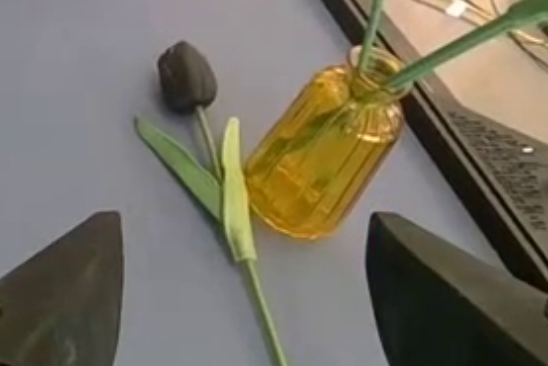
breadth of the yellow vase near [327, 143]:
6 centimetres.
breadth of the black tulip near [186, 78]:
3 centimetres.
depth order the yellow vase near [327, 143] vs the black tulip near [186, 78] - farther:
The black tulip.
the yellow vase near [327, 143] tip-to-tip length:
12 centimetres.
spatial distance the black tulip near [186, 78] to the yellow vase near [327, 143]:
10 centimetres.
